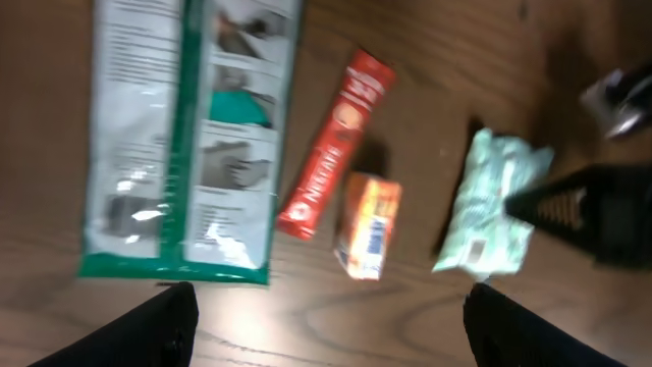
- forward end effector travel left to the green packet at pixel 493,204: 18.9 cm
